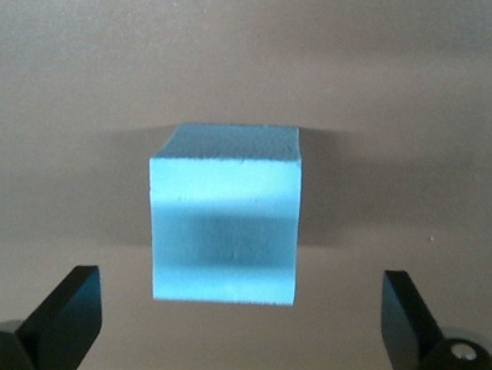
**Question:** Quick one: lateral offset from the jaws to the blue block? (Unit: centimetres)
**Answer:** 0.7 centimetres left

**Question:** Please report the distance between the lens and the blue block.
(A) 18.0 centimetres (B) 35.3 centimetres
**Answer:** A

**Question:** Find the gripper-frame vertical offset from the pointing axis to the blue block.
(A) 3.6 centimetres down (B) 3.6 centimetres up
**Answer:** B

